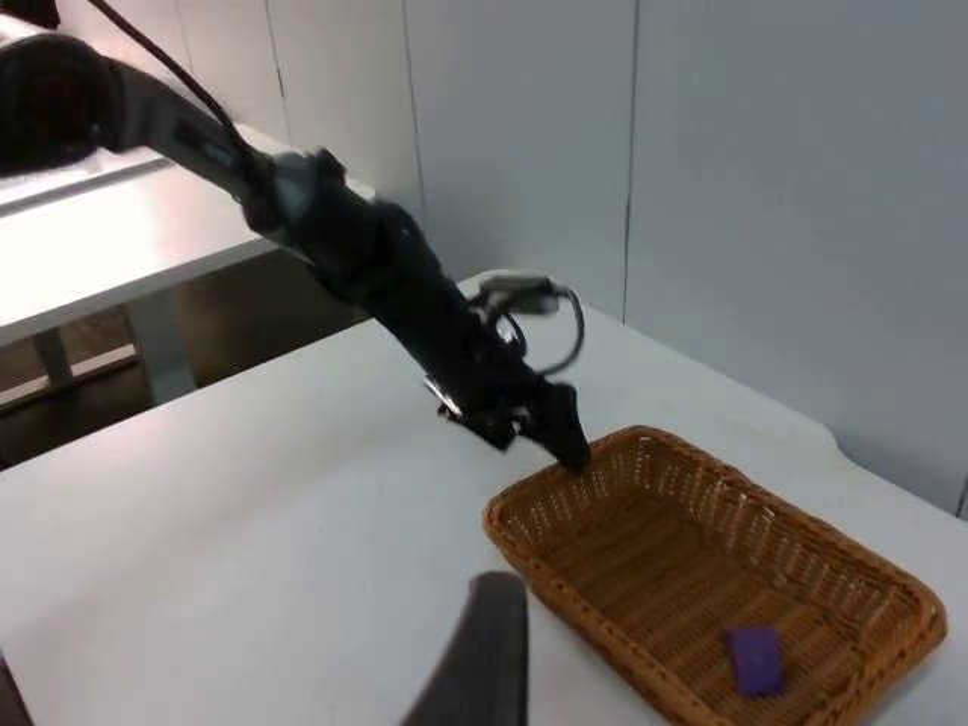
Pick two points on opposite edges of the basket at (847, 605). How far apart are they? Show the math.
True size: about 29.8 cm
Opposite edges: (519, 481), (876, 701)
Apparent size = sqrt((876 - 519)^2 + (701 - 481)^2) = 419 px
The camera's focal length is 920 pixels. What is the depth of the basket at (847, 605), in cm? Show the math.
Depth = focal length * true size / apparent size = 920 * 29.8 / 419 = 65.4 cm
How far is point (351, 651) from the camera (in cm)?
69.0
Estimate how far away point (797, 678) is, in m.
0.64
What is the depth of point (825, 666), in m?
0.65
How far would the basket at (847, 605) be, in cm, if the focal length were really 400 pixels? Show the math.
Depth = focal length * true size / apparent size = 400 * 29.8 / 419 = 28.4 cm
